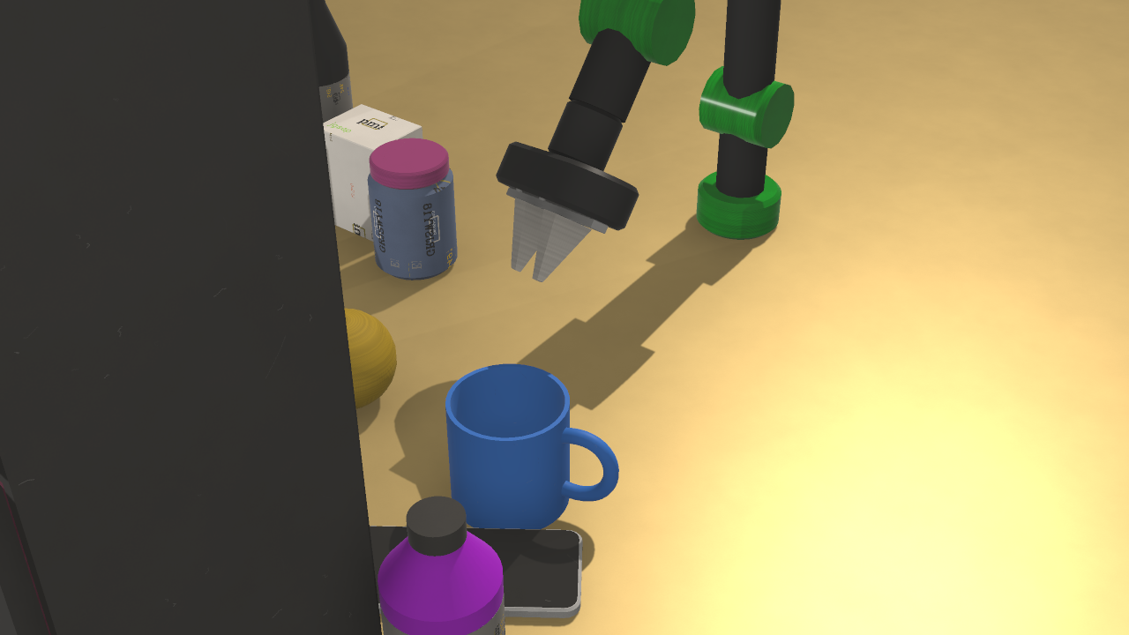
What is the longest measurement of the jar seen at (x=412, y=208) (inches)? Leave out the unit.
4.5
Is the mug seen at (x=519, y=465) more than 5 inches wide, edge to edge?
no
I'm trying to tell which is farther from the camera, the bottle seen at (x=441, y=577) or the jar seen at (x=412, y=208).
jar
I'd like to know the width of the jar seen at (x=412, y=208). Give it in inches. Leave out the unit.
2.6
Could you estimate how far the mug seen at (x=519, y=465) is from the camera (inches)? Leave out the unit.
32.1
